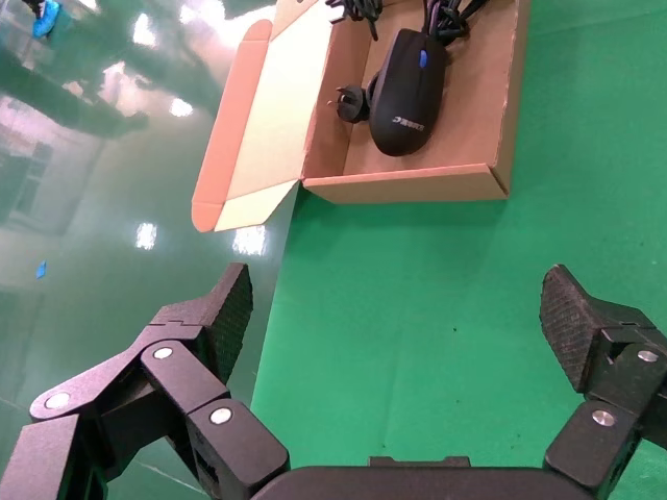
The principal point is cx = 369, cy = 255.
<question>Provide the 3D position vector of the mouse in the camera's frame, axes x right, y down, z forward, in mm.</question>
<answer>[32, -143, 397]</answer>
